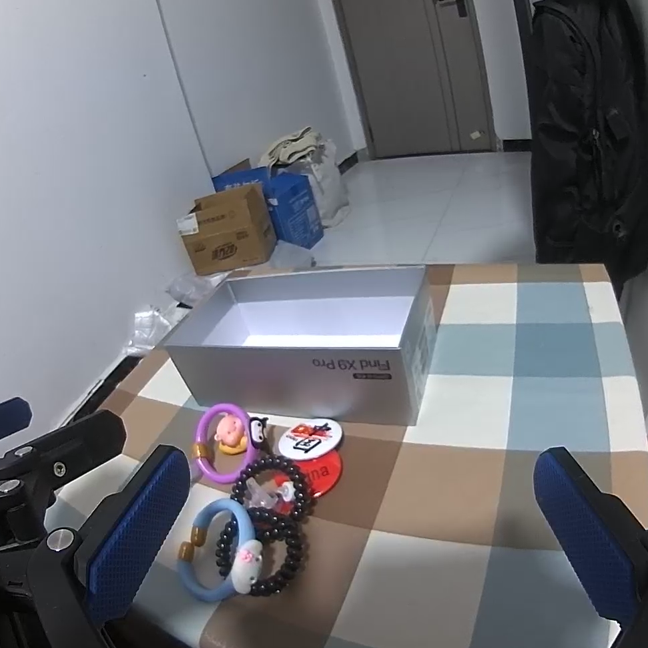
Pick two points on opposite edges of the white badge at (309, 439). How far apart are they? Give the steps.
Actual span ~ 4.2 cm
Edges: (277, 444), (342, 435)
Span in pixels = sqrt((342 - 277)**2 + (444 - 435)**2) = 66 px
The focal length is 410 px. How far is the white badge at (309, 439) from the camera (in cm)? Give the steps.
Depth = focal length * actual span / span in pixels = 410 * 4.2 / 66 = 26.1 cm
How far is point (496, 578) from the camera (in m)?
0.16
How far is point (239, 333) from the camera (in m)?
0.37
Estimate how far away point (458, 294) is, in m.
0.36
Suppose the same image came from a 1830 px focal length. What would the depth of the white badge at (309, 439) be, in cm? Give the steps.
Depth = focal length * actual span / span in pixels = 1830 * 4.2 / 66 = 116.5 cm
